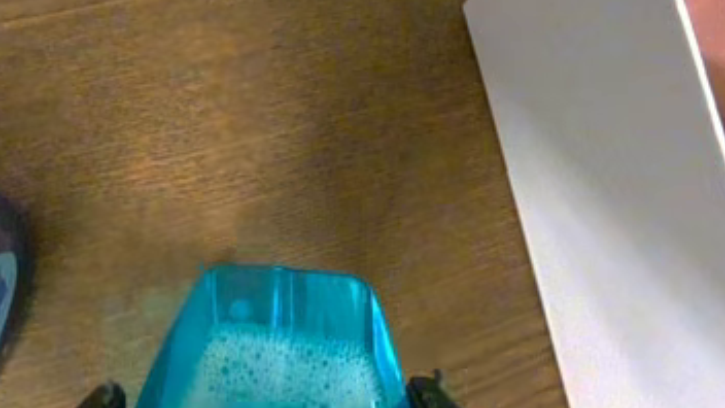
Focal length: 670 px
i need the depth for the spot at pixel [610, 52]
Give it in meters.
Around 0.157 m.
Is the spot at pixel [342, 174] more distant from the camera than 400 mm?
nope
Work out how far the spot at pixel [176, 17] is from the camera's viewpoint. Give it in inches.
It's 8.3 in away.
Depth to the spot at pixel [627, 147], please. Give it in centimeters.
Close to 15.8 cm.
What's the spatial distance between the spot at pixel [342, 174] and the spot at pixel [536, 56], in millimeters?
~67 mm
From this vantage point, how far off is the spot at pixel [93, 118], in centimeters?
I'd estimate 20.3 cm.
